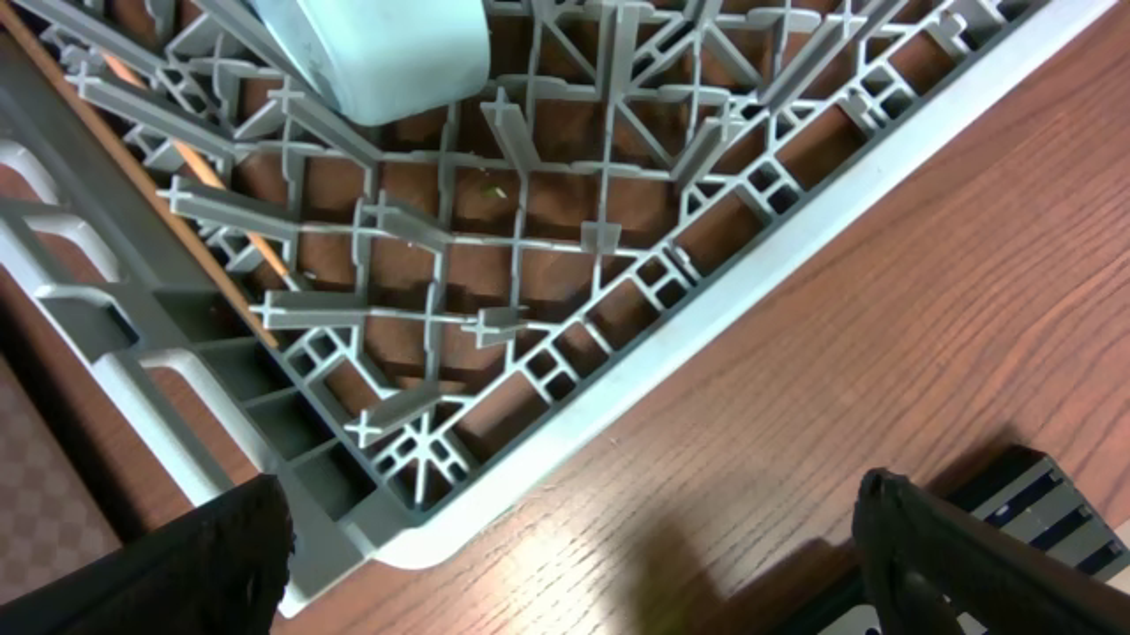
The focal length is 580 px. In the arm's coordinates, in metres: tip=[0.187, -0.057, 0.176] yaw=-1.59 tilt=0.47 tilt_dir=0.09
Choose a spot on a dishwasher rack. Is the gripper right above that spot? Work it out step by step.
Dishwasher rack: at (583, 353)
Spot straight below the gripper: (581, 406)
Gap right in the image ≈ 0.001 m
Gap up in the image ≈ 0.023 m
Image right, in the arm's axes = (cos(yaw), sin(yaw)) = (cos(-1.59), sin(-1.59)) = (-0.019, -1.000)
Image up, in the arm's axes = (-sin(yaw), cos(yaw)) = (1.000, -0.019)
Move = gap right × image right + gap up × image up = 0.001 × (-0.019, -1.000) + 0.023 × (1.000, -0.019) = (0.023, -0.001) m
Goal = tip + move = (0.187, -0.057) + (0.023, -0.001) = (0.210, -0.058) m
Length of the move = √(0.023² + (-0.001)²) = 0.023 m
Lined up (within 0.02 m)? 0.023 ≥ 0.02, so no
